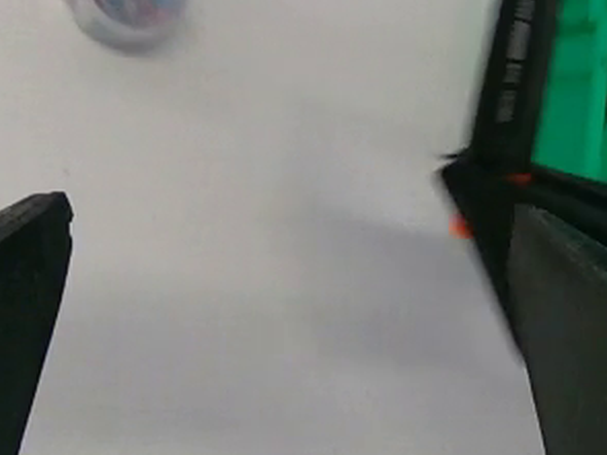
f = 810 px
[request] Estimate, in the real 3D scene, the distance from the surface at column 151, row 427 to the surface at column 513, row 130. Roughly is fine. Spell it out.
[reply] twenty-eight centimetres
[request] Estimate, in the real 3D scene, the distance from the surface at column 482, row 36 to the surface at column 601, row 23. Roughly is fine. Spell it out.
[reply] nine centimetres
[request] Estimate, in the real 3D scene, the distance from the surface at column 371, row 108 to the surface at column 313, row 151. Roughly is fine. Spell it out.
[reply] six centimetres
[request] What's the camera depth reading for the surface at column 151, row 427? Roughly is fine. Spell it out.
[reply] forty-seven centimetres
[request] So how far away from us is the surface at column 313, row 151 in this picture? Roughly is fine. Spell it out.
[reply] fifty-three centimetres
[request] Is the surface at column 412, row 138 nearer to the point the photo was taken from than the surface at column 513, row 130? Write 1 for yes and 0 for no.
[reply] 0
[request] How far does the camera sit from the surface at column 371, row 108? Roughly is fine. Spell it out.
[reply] fifty-five centimetres
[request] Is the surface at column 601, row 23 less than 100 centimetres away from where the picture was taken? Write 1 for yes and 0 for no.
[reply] 1
